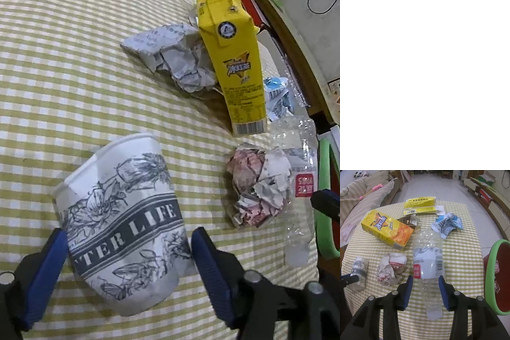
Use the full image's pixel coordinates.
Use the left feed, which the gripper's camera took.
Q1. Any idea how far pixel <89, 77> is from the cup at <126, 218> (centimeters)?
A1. 11.0

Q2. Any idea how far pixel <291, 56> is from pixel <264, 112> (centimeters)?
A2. 129.8

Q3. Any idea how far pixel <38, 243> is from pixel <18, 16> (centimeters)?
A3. 17.7

